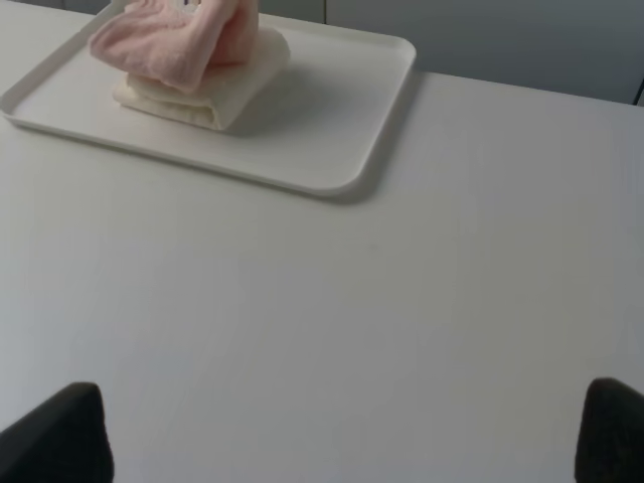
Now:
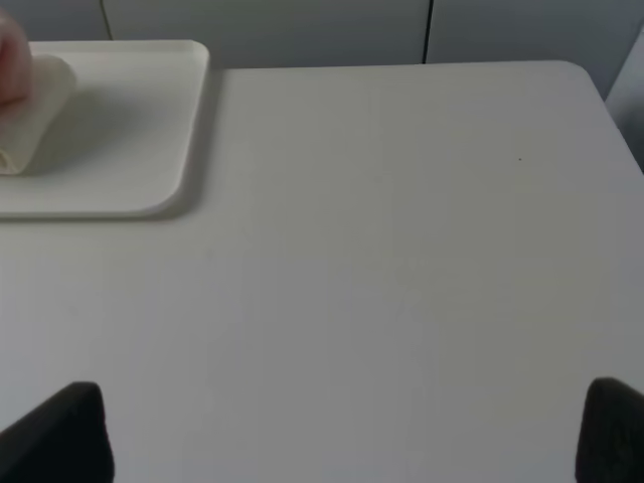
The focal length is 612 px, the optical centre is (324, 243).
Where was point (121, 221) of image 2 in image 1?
[299, 195]
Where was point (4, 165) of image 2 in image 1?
[211, 120]
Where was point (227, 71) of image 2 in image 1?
[428, 74]
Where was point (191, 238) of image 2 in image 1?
[359, 227]
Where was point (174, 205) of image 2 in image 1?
[350, 192]
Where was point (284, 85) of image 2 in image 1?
[484, 97]
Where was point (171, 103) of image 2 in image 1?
[369, 94]
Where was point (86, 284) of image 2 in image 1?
[256, 245]
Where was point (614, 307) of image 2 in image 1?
out of view
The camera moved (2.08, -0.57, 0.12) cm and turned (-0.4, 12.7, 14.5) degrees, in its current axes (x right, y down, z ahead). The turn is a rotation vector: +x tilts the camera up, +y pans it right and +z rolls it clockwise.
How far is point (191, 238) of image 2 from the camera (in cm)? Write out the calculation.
In image 1: (359, 227)
Lens distortion: small
Corrected for the turn = (359, 227) rotated by (0.4, -12.7, -14.5) degrees = (218, 231)
Disparity in x = 218 - 191 = 27 px
Pixels from centre = 218 - 324 = -106 px
Depth = (focal length * move right - pixels from centre * move ahead) / disparity = (612 * 2.08 - (-106) * 0.12) / 27 = (1272.96 - (-12.72)) / 27 = 1285.68 / 27 = 47.6 cm
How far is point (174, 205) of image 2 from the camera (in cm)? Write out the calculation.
In image 1: (350, 192)
Lens distortion: small
Corrected for the turn = (350, 192) rotated by (0.4, -12.7, -14.5) degrees = (200, 199)
Disparity in x = 200 - 174 = 26 px
Pixels from centre = 200 - 324 = -124 px
Depth = (focal length * move right - pixels from centre * move ahead) / disparity = (612 * 2.08 - (-124) * 0.12) / 26 = (1272.96 - (-14.88)) / 26 = 1287.84 / 26 = 49.5 cm
